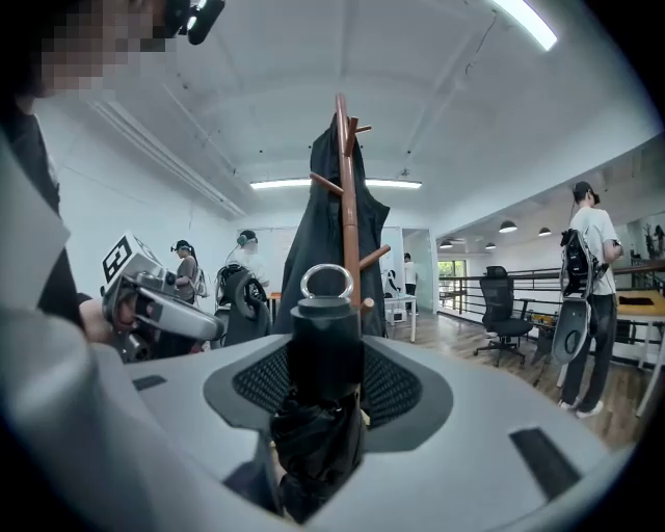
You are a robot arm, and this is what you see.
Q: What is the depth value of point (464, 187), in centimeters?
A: I'd say 273.7 centimeters.
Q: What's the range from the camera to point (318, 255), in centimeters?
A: Its depth is about 36.9 centimeters.
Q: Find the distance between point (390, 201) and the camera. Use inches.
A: 151.5 inches or so.
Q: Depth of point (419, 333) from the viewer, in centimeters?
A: It's 269.1 centimeters away.
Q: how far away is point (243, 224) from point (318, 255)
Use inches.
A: My estimate is 172.6 inches.
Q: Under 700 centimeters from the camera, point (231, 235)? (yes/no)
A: Yes
